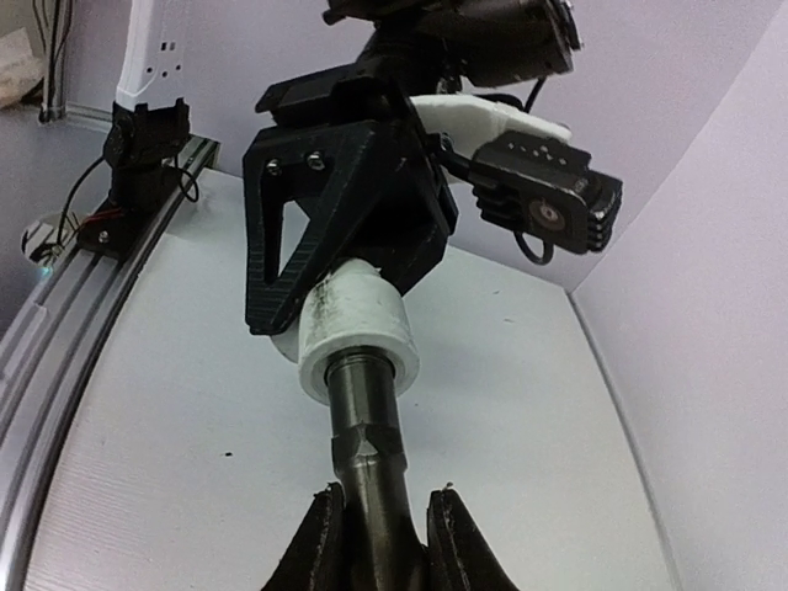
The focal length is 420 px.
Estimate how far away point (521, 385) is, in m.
0.554
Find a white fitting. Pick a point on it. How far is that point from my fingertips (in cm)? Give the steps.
Where the fingertips would meet: pixel (394, 508), depth ~ 9.4 cm
White fitting: pixel (353, 308), depth ~ 12.7 cm
Ahead = object depth - fingertip depth = 12.7 - 9.4 = 3.3 cm
Right of the fingertips ~ -1.2 cm
Down from the fingertips ~ -4.8 cm
Total distance = sqrt(ahead**2 + right**2 + down**2) = sqrt(3.3**2 + (-1.2)**2 + (-4.8)**2) = 5.9 cm
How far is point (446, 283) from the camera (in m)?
0.651
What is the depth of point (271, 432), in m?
0.365
